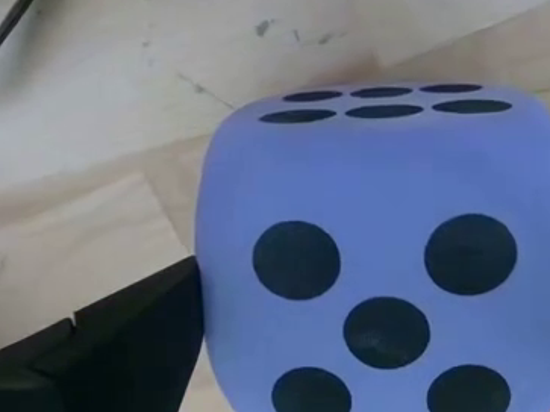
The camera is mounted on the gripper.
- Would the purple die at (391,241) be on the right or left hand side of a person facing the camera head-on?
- Left
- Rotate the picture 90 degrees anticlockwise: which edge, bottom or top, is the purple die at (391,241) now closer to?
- Top
